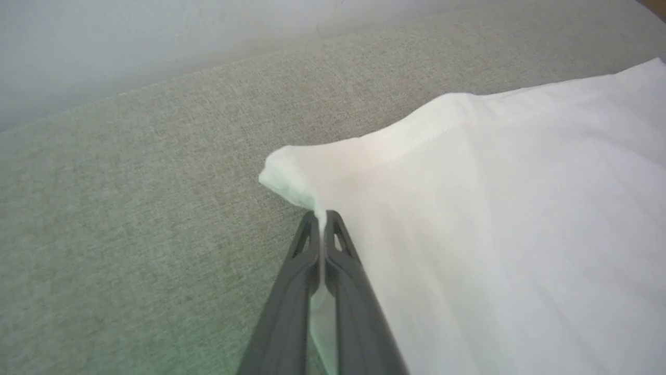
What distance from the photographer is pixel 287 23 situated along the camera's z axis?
262mm

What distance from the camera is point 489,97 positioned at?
17.7 centimetres

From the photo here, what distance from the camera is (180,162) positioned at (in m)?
0.13

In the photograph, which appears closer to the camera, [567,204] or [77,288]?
[77,288]

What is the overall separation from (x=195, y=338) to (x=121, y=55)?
0.825 ft

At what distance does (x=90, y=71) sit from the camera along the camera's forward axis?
222 mm

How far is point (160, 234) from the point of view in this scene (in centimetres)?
11.1

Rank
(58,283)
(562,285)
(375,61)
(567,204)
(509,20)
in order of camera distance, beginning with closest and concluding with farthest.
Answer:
(58,283)
(562,285)
(567,204)
(375,61)
(509,20)

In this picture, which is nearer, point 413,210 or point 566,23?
point 413,210

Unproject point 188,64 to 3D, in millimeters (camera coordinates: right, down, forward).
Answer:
(-145, -118, 258)

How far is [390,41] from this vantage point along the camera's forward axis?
19.5 centimetres

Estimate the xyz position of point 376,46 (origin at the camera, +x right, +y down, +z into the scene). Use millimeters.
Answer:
(34, -99, 190)

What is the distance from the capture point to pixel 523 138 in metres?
0.16

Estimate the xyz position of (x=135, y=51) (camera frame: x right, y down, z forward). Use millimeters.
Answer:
(-175, -116, 223)

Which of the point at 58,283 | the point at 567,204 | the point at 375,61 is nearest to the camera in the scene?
the point at 58,283

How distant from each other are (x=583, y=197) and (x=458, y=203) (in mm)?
81

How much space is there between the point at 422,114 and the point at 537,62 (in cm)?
15.1

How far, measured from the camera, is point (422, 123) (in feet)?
0.51

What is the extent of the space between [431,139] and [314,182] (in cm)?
7.6

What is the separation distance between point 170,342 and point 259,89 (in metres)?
0.13

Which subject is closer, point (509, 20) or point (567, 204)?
point (567, 204)

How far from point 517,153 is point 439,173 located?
57 mm

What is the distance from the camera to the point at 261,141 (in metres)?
0.14
